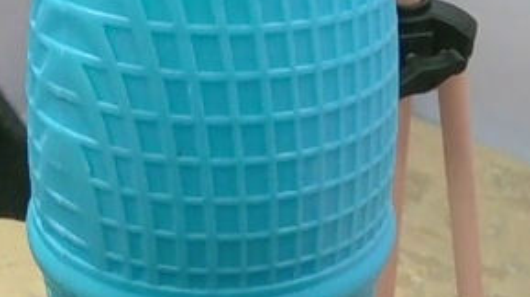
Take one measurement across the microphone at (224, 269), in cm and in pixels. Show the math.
Physical size ≈ 3.7 cm
Edge pixels: (39, 269), (380, 269)
Size in the image = 380 - 39 = 341 px
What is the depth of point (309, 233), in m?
0.08
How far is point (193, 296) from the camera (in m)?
0.08
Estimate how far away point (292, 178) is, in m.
0.08
